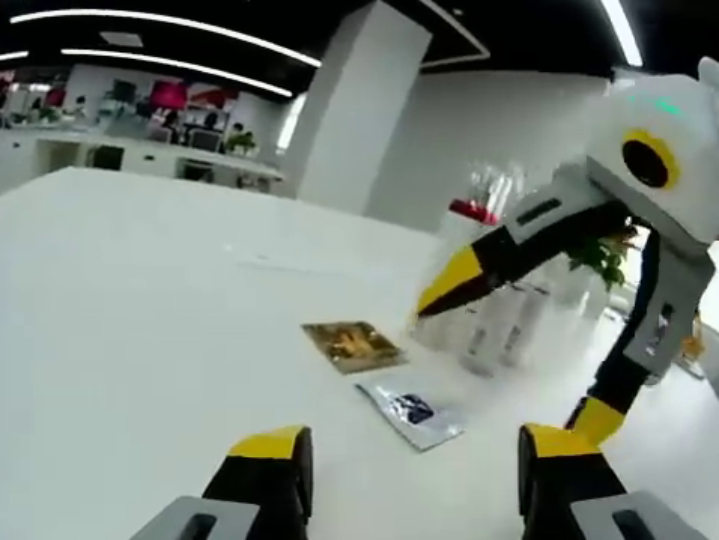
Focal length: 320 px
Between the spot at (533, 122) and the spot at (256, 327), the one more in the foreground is the spot at (256, 327).
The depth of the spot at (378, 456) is 14.1cm.
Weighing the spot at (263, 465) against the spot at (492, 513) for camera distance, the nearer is the spot at (263, 465).
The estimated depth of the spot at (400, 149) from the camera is 369.5cm.
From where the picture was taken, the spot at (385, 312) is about 33.5cm away.
